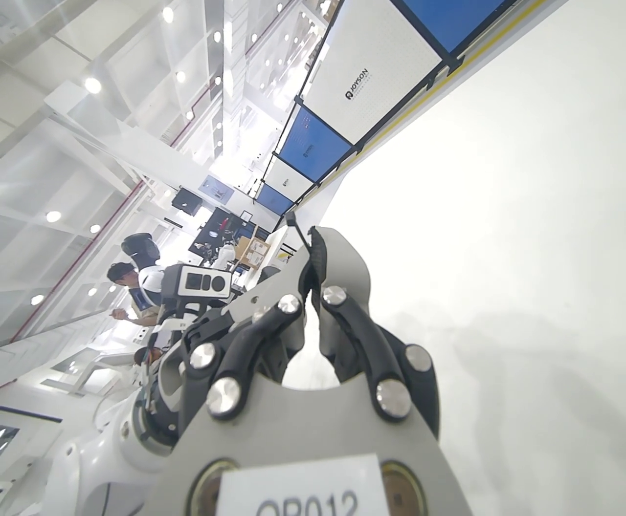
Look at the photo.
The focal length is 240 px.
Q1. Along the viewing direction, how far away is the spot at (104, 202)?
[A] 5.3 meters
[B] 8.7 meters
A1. [A]

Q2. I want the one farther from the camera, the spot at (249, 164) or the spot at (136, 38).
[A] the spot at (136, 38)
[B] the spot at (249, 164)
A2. [B]

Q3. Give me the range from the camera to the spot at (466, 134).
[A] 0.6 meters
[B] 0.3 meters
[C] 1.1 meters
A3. [B]

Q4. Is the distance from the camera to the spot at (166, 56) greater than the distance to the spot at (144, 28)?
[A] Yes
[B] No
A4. [A]

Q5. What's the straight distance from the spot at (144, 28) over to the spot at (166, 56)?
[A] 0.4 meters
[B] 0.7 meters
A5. [B]

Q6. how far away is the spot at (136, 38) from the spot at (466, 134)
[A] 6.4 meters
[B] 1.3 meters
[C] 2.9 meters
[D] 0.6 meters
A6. [A]

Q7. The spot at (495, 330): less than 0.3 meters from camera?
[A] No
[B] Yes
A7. [B]

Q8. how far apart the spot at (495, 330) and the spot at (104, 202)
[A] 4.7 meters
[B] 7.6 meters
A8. [B]

